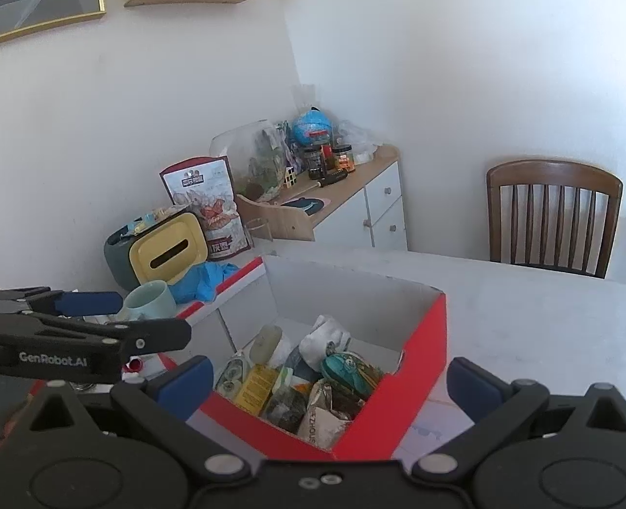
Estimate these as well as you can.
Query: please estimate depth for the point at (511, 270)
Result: Its depth is about 53.9 cm.
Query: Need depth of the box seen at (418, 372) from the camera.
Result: It's about 33.4 cm away.
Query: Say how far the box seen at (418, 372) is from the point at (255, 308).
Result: I get 27.7 cm.
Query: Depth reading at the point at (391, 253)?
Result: 68.1 cm.
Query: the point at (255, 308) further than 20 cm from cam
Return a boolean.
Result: True
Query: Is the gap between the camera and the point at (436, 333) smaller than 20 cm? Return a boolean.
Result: False
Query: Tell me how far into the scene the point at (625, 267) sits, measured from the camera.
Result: Maybe 93.6 cm.
